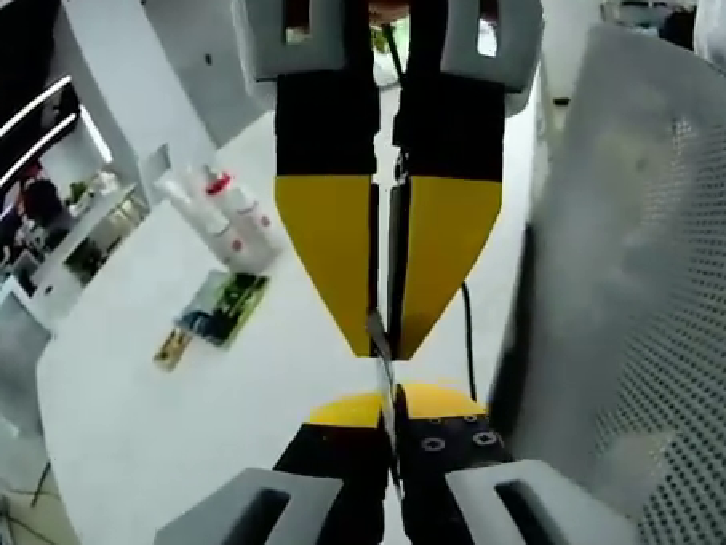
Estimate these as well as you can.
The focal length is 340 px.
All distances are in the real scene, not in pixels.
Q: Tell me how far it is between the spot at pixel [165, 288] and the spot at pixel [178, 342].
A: Around 7.3 inches
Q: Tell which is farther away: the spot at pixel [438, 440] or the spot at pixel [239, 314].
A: The spot at pixel [239, 314]
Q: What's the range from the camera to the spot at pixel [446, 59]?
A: Around 2.5 inches
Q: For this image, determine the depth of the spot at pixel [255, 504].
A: Around 2.0 inches
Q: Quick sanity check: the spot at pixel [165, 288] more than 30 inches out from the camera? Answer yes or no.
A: No
